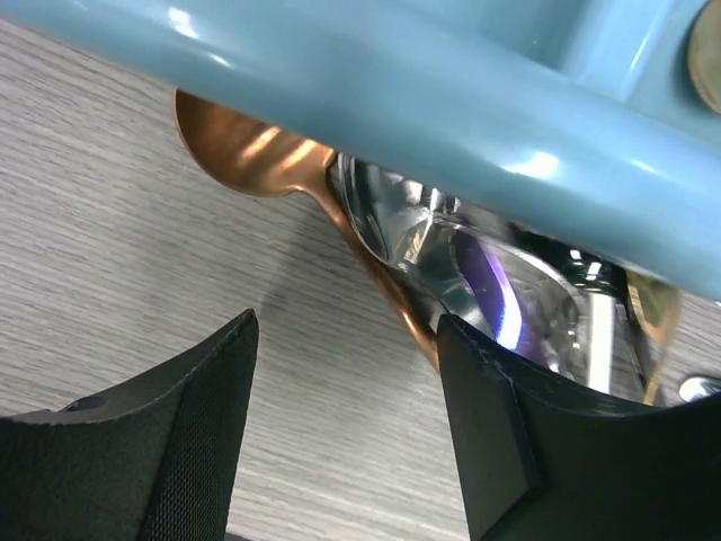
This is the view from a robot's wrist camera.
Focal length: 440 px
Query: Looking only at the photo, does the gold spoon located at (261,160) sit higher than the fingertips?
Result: yes
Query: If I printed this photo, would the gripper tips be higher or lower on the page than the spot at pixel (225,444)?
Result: higher
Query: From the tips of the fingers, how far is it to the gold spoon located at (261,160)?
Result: 6.1 cm
